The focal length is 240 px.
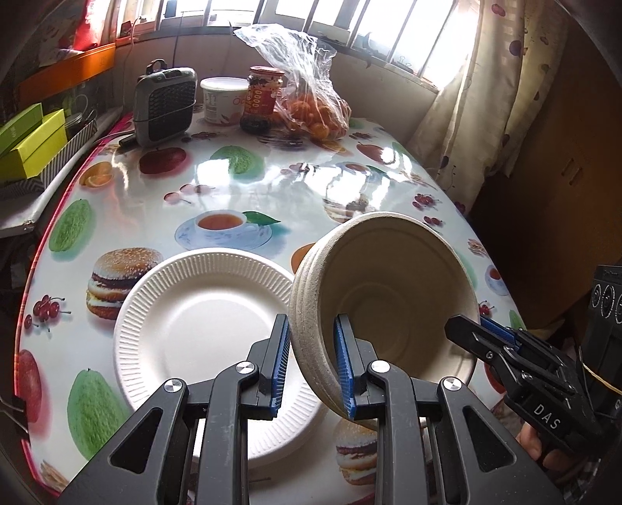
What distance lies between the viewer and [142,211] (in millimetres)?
238

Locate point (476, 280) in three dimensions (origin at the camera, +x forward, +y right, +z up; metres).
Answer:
(0.329, 0.280, -0.032)

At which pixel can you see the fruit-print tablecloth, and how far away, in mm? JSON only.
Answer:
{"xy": [232, 183], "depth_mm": 305}

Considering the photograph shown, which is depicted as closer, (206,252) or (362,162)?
(206,252)

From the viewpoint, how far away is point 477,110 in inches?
17.31

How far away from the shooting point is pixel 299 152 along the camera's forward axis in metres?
0.41

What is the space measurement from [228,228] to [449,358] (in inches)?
9.77

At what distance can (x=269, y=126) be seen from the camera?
0.42m

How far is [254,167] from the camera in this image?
0.34 m

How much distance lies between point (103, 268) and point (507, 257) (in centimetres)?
124.7

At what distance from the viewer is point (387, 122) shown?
0.70m

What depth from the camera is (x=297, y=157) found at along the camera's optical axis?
39.1 centimetres

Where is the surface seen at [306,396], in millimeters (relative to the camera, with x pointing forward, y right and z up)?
(153, -2, -97)

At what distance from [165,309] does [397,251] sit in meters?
0.18

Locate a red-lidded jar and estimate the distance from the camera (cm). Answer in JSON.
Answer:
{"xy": [261, 98], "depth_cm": 35.5}

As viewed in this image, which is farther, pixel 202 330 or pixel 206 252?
pixel 206 252

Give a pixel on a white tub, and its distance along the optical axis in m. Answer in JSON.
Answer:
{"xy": [223, 100], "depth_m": 0.363}

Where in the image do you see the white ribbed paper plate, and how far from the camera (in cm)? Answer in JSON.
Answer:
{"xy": [186, 331], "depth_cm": 16.7}

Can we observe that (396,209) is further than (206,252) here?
Yes

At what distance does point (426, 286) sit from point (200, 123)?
497 mm

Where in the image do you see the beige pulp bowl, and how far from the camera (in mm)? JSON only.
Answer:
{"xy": [389, 294], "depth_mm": 173}

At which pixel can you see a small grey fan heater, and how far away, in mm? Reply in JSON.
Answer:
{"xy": [163, 105], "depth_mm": 264}

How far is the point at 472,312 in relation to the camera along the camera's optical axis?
0.456 ft
